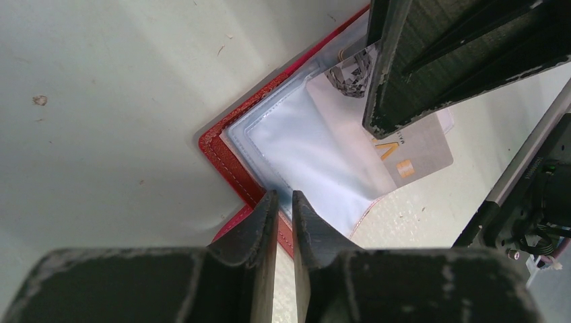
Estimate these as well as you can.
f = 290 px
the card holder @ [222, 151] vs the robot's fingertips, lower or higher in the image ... higher
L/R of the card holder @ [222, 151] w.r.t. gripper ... left
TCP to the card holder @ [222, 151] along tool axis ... 1.1 cm
